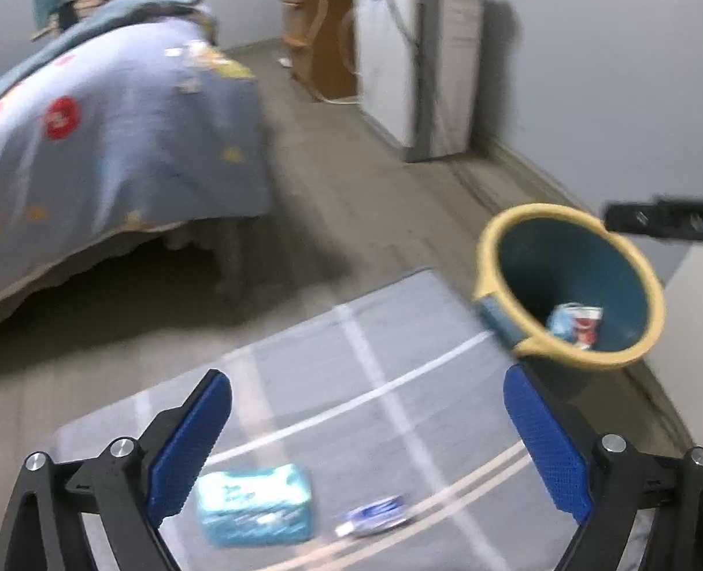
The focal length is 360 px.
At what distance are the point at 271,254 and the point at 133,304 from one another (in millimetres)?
352

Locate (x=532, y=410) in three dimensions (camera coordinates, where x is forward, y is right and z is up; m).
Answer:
(0.090, 0.052, -0.037)

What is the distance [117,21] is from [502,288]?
0.822 metres

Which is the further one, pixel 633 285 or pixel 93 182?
pixel 93 182

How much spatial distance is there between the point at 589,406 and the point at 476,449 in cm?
38.7

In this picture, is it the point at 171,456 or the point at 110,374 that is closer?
the point at 171,456

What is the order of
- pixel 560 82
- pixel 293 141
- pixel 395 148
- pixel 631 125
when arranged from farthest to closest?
pixel 293 141 > pixel 395 148 > pixel 560 82 > pixel 631 125

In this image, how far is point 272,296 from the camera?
0.714 m

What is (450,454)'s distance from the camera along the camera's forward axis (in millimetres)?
283

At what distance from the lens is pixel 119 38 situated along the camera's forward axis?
1.397 ft

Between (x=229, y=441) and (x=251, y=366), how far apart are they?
84mm

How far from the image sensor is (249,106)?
51.3 cm

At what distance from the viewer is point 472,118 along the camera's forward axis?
1.043 m

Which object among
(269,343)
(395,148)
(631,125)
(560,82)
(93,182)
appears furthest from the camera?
(395,148)

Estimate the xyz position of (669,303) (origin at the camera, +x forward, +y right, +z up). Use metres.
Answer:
(0.448, 0.569, -0.038)

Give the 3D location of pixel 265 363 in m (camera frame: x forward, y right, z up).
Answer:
(0.357, -0.089, -0.081)

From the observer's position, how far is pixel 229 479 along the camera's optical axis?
27.5 centimetres

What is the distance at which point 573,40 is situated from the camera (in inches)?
21.80

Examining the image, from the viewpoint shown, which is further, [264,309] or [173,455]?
[264,309]

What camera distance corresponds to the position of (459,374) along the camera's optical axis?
333 mm

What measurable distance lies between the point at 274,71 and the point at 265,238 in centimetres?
159.9

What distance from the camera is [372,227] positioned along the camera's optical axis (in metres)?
0.837

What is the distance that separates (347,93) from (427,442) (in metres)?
1.497
